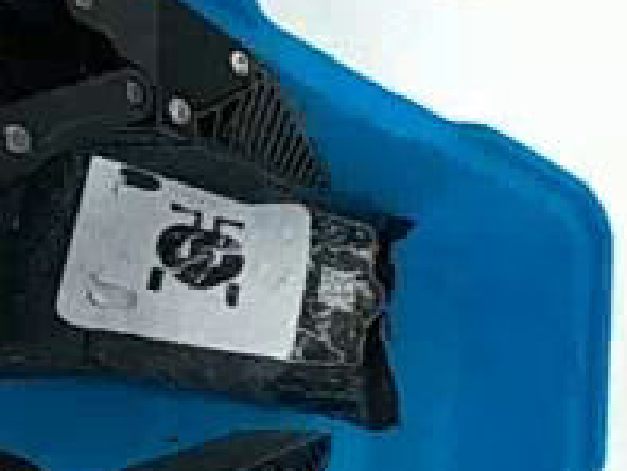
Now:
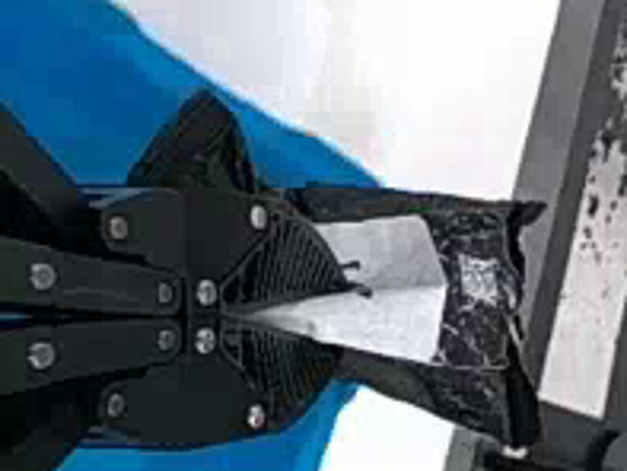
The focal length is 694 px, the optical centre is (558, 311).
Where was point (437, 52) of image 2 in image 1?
[583, 49]
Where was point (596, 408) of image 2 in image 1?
out of view
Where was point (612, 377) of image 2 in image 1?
out of view
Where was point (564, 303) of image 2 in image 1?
out of view
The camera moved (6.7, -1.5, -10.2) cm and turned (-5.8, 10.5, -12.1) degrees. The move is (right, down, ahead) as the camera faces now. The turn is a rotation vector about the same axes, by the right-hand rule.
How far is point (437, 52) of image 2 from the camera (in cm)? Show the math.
Match in image 1: (583, 49)
Lens distortion: small
Without the rotation = (583, 49) rotated by (5.8, -10.5, 12.1) degrees = (519, -37)
Shift in y = -37 − 52 = -89 px
Pixels from centre = -37 − 311 = -348 px
Depth = (focal length × move down − pixels from centre × move ahead) / shift = (694 × (-1.5) − (-348) × (-10.2)) / (-89) = (-1041 − 3549.6) / (-89) = -4590.6 / (-89) = 51.6 cm
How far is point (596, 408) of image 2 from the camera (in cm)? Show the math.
Match in image 1: out of view, so can't triangulate
Depth ≈ 231.6 cm
